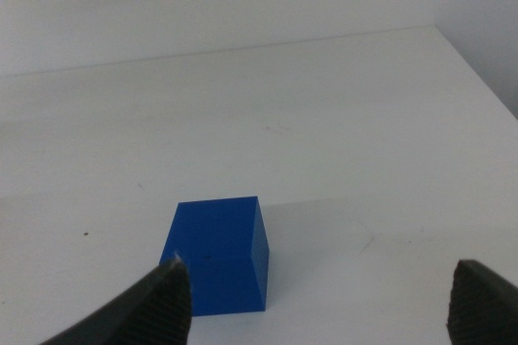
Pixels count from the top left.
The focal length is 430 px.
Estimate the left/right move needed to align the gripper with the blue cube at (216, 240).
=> 0.054 meters to the left.
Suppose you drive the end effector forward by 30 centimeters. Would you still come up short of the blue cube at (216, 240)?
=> No.
